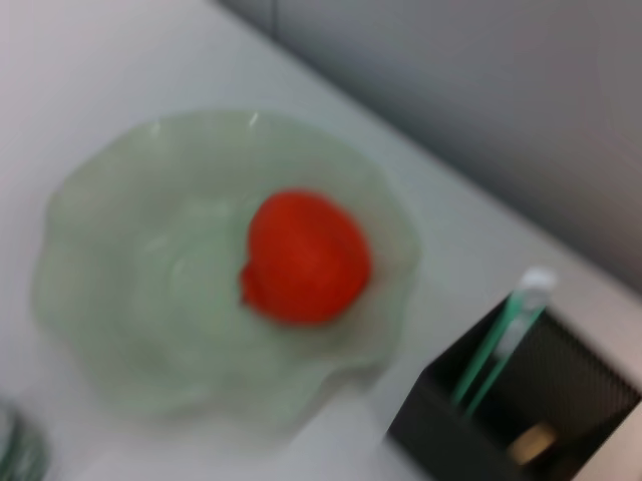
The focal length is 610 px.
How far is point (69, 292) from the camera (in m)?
0.34
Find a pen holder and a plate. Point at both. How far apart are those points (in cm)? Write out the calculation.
Pen holder: at (561, 400), depth: about 31.7 cm
Plate: at (110, 302), depth: about 36.6 cm
Offset across the image: about 25.5 cm
Depth offset = 36.6 - 31.7 = 4.9 cm
Total distance = sqrt(offset across the image^2 + depth offset^2) = sqrt(25.5^2 + 4.9^2) = 26.0 cm
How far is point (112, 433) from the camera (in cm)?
34.2
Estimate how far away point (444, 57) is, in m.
0.45
